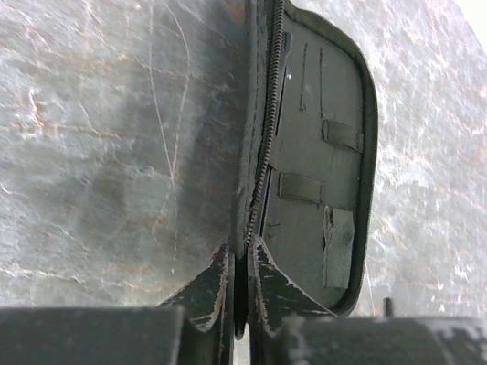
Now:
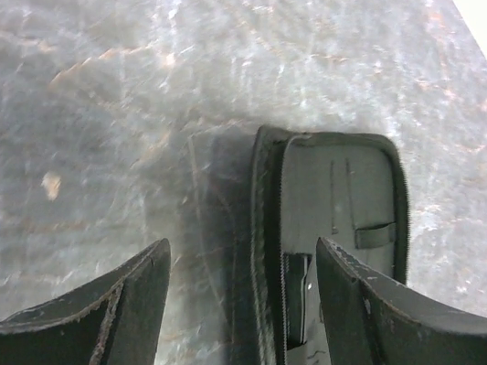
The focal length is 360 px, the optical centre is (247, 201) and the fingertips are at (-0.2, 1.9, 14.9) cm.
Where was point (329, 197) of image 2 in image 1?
[301, 74]
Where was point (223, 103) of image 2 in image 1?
out of view
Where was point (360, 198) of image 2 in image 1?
[330, 93]
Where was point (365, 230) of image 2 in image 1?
[332, 123]
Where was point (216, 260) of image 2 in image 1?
[163, 81]
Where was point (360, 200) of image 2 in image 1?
[330, 95]
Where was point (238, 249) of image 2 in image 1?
[190, 83]
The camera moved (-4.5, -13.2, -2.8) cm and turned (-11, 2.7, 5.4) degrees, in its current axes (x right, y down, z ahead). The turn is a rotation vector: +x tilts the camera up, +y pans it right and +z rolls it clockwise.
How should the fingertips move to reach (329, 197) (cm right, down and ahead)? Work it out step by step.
Same point in image 1: (301, 74)
Lens distortion: small
Without the rotation = (301, 74) rotated by (11, -2.7, -5.4) degrees = (271, -14)
Disparity in y = -14 - 197 = -211 px
Pixels from centre = -14 - 201 = -215 px
Depth = (focal length * move down - pixels from centre * move ahead) / disparity = (360 * (-13.2) - (-215) * (-2.8)) / (-211) = (-4752 - 602) / (-211) = -5354 / (-211) = 25.4 cm
Right of the camera = (x - centre x) * depth / focal length = (329 - 247) * 25.4 / 360 = 5.8 cm
Down from the camera = (y - centre y) * depth / focal length = (197 - 201) * 25.4 / 360 = -0.3 cm
Offset = (right, down, depth) - fingertips = (5.8, -0.3, 25.4) - (-0.2, 1.9, 14.9) = (6.0, -2.2, 10.5) cm
Between the fingers? no
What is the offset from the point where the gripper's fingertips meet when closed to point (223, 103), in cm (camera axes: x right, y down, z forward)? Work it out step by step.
Same point in image 1: out of view, so can't triangulate
Estimated depth ~ 20.6 cm
Right of the camera = (x - centre x) * depth / focal length = (223 - 247) * 20.6 / 360 = -1.4 cm
Down from the camera = (y - centre y) * depth / focal length = (103 - 201) * 20.6 / 360 = -5.6 cm
Offset = (right, down, depth) - fingertips = (-1.4, -5.6, 20.6) - (-0.2, 1.9, 14.9) = (-1.2, -7.5, 5.7) cm
Between the fingers? no
